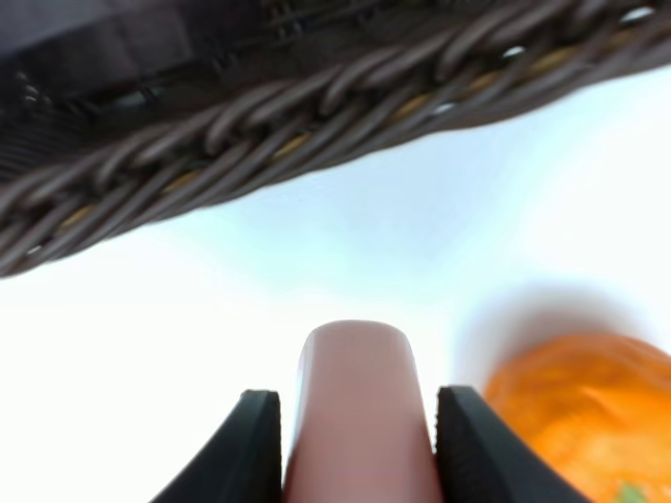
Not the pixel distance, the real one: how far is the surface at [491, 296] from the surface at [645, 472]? Roughly 0.07 metres
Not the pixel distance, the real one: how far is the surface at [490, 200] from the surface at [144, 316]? Roughly 0.14 metres
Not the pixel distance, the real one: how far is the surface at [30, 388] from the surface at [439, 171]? Roughly 0.18 metres
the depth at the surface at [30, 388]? Roughly 0.26 metres
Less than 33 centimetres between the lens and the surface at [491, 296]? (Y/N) Y
